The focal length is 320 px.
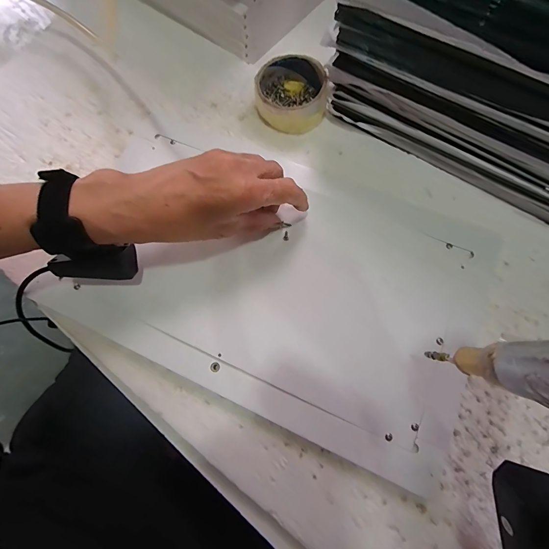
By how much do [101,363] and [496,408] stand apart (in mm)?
380

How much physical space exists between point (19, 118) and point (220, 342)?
0.402 m

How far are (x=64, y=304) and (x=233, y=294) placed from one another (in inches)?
6.90

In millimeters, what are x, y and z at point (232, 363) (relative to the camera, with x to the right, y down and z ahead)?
(-40, 83, 297)

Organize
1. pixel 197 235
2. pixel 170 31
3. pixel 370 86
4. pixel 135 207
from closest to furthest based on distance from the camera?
pixel 135 207 → pixel 197 235 → pixel 370 86 → pixel 170 31

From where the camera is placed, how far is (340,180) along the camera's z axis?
37.0 cm

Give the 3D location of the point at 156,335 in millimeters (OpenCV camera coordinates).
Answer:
(-115, 59, 310)

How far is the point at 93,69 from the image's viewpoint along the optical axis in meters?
0.432

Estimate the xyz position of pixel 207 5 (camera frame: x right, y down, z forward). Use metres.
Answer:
(-0.150, -0.599, 0.708)

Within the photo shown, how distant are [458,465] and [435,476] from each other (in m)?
0.031

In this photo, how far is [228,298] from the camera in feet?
1.014

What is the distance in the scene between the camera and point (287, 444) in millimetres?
288

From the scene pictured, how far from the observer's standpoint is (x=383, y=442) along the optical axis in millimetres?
276

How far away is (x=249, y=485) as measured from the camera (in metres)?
0.282

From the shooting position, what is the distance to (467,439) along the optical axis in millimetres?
284

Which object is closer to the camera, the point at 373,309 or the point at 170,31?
the point at 373,309

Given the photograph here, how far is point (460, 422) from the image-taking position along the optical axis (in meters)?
0.290

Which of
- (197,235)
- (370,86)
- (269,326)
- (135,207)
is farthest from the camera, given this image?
(370,86)

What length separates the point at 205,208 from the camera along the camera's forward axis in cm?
25.8

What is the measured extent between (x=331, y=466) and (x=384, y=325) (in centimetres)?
13.5

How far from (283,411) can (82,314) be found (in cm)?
22.2

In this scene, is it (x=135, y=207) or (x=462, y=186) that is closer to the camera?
(x=135, y=207)

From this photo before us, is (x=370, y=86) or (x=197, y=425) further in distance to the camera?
(x=370, y=86)
